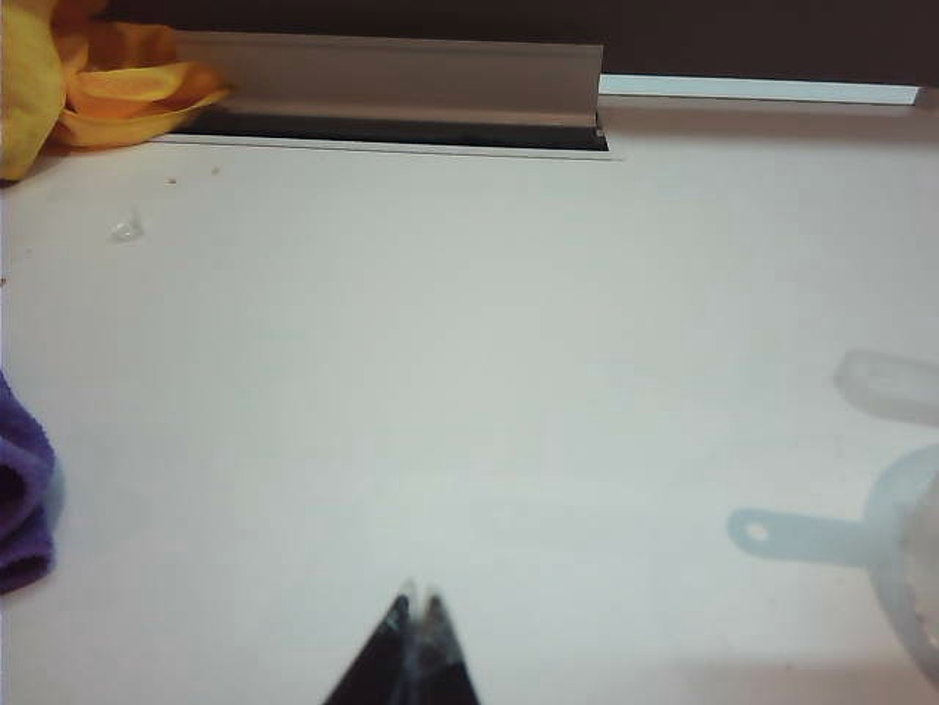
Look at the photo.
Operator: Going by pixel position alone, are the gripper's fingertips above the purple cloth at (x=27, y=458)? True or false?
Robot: False
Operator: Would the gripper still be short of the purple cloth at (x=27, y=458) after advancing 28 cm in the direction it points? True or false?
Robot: False
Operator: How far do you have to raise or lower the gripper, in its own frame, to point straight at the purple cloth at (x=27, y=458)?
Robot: 6.2 cm down
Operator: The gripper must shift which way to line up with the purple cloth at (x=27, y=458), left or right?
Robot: Left
